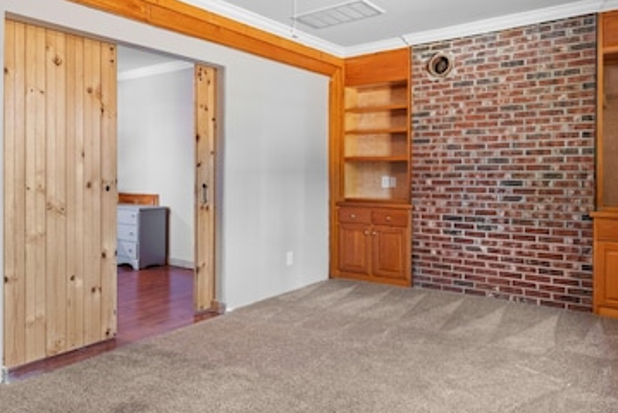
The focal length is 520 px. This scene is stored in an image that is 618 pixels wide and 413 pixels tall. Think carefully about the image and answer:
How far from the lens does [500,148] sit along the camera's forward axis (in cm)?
502

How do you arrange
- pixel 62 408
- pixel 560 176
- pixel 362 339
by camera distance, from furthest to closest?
pixel 560 176
pixel 362 339
pixel 62 408

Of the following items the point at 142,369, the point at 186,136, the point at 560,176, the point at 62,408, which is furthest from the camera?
the point at 186,136

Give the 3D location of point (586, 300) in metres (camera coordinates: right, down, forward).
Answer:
(2.35, 0.80, 4.61)

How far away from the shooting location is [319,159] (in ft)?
18.7

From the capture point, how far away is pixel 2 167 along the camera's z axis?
2.84 metres

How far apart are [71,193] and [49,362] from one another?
108 cm

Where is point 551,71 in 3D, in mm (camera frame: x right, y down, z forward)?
(2129, -1197, 4732)

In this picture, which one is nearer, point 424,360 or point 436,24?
point 424,360

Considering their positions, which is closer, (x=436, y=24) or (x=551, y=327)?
(x=551, y=327)

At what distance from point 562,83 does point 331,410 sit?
3628mm

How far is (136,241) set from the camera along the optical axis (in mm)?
6345

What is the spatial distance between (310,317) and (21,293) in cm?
217

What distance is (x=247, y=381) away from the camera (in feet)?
9.64

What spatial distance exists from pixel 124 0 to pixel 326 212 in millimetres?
3128

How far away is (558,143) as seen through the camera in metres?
4.73

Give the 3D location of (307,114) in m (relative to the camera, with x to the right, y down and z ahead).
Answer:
(-0.03, -0.97, 5.48)

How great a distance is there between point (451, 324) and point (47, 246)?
3.01 metres

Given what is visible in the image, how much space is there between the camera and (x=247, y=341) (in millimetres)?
3646

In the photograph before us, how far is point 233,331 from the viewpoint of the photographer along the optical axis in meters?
3.89

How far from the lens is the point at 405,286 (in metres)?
5.46

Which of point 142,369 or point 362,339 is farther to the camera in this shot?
point 362,339

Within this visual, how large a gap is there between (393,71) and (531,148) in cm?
162
